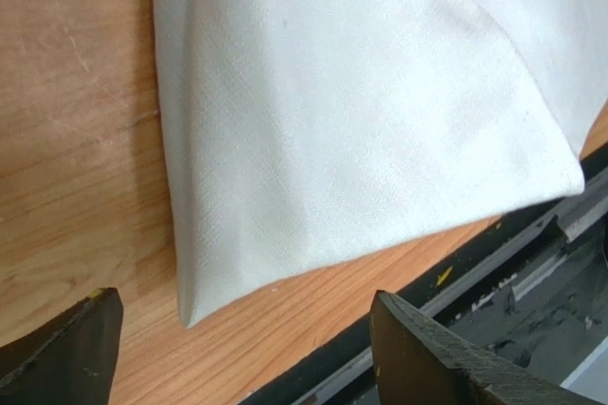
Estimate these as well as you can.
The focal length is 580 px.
(1) Which way should I jog the tool to line it up with the cloth seen at (399, 44), left or right?
Solution: right
(2) find the forward offset of the cloth seen at (399, 44) from the fingertips along the tool axis
Answer in metres.
Solution: 0.113 m
